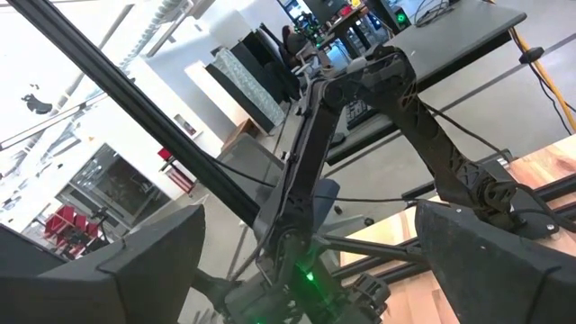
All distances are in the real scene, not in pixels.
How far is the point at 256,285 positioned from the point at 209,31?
5168 millimetres

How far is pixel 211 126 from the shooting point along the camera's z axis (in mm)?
5029

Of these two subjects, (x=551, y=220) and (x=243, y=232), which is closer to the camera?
(x=551, y=220)

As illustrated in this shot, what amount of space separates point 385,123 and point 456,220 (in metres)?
0.973

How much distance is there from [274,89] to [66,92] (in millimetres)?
2902

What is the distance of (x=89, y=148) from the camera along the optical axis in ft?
14.072

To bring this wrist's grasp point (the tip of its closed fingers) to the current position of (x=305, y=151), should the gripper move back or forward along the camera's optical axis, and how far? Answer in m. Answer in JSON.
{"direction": "forward", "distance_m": 0.238}

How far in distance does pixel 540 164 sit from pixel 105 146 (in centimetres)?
519.2

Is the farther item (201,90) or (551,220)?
(201,90)

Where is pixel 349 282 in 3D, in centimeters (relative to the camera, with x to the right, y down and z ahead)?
(15.2, 28.0, 68.2)

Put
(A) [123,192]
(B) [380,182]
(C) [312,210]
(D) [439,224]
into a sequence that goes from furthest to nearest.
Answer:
(A) [123,192] > (B) [380,182] > (C) [312,210] > (D) [439,224]

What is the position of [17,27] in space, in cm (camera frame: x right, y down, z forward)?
(-313.5, -159.2, 339.0)

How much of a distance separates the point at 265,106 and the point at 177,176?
200.8 cm

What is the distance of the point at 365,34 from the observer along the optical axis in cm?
372.7

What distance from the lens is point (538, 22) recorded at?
2646 millimetres

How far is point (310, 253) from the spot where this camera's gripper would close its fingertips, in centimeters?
27.5

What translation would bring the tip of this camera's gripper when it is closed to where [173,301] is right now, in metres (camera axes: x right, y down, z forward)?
(-0.042, 0.021, -0.027)

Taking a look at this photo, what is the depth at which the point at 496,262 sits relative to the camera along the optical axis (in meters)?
0.069

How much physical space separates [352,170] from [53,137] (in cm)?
413.2

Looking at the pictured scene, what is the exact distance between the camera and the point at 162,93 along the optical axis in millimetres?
4754

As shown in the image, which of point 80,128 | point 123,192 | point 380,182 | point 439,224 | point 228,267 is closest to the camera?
point 439,224

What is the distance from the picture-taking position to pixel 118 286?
60 mm

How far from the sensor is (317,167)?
353 mm

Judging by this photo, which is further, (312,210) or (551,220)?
(551,220)

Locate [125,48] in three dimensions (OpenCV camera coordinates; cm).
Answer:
(-241.1, -173.9, 436.1)

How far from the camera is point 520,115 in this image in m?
1.992

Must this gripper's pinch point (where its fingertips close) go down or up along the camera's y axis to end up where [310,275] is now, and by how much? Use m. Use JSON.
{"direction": "down", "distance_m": 0.122}
